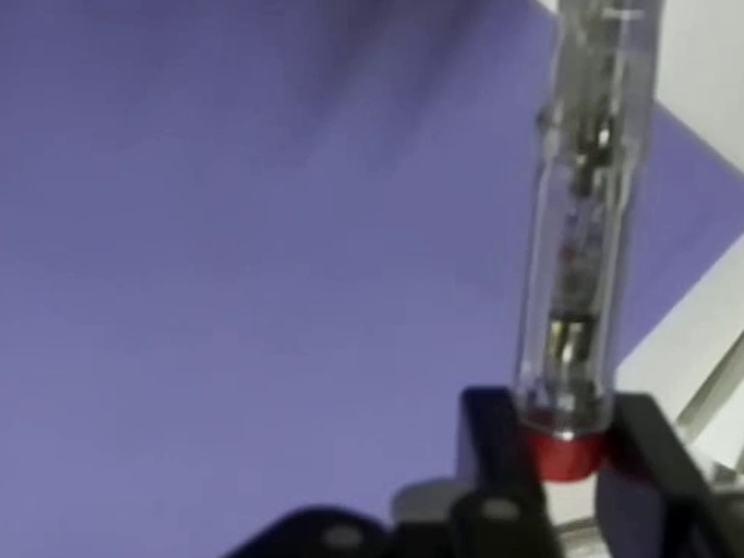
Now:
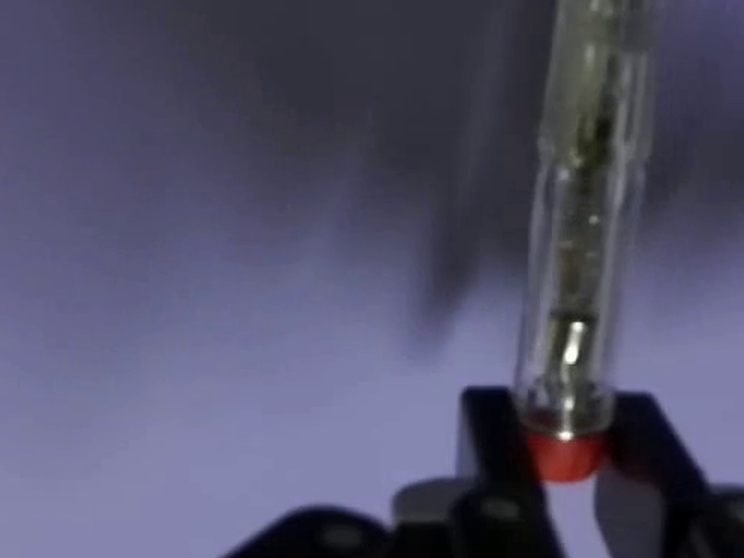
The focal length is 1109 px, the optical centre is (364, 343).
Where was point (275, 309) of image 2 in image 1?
out of view
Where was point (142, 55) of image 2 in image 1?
out of view
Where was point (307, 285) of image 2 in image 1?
out of view
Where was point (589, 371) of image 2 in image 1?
moved
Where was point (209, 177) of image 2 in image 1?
out of view
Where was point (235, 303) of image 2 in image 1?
out of view
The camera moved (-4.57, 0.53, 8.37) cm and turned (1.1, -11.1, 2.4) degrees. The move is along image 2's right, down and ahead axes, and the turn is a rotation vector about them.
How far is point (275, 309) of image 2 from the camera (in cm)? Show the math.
Match in image 1: out of view, so can't triangulate
Estimated depth ~ 20.5 cm
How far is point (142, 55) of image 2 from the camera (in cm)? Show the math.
Match in image 1: out of view, so can't triangulate
Estimated depth ~ 18.5 cm
